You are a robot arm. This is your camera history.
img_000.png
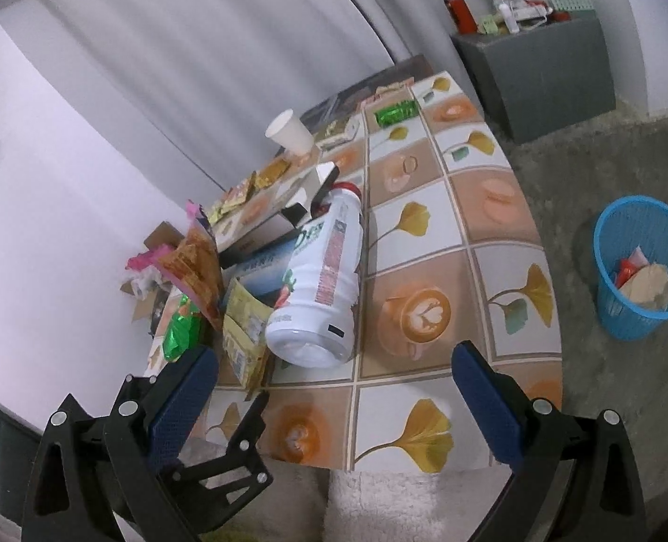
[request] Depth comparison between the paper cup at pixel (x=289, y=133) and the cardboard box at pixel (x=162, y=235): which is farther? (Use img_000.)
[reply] The cardboard box.
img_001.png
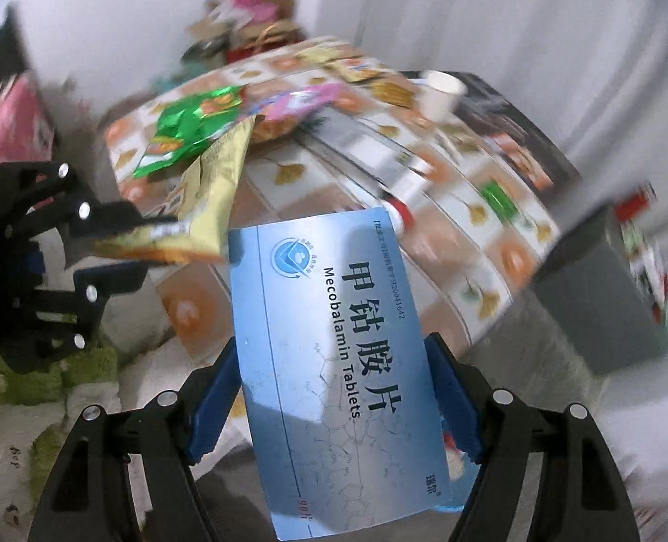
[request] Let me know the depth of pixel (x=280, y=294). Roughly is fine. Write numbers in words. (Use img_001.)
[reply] Eleven centimetres.
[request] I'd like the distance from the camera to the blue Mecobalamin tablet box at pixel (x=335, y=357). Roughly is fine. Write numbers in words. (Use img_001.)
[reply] Eleven centimetres.
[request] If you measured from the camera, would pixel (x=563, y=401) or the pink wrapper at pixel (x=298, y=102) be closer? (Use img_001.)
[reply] The pink wrapper at pixel (x=298, y=102).
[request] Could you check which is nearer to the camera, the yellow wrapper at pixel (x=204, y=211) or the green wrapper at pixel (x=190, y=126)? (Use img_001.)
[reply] The yellow wrapper.
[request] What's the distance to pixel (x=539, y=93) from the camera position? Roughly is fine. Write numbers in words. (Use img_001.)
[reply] Seventy-two centimetres.
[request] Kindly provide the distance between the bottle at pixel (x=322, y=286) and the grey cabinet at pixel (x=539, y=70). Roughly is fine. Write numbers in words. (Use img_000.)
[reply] One hundred two centimetres.
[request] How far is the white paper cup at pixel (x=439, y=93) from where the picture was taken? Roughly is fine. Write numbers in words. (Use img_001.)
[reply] Forty-two centimetres.
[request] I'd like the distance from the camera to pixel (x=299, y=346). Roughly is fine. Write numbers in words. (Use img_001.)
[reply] Eleven centimetres.
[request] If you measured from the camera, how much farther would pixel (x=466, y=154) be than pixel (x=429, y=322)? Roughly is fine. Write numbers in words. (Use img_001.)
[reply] Eleven centimetres.
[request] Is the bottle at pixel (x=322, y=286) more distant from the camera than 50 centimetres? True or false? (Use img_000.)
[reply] False.
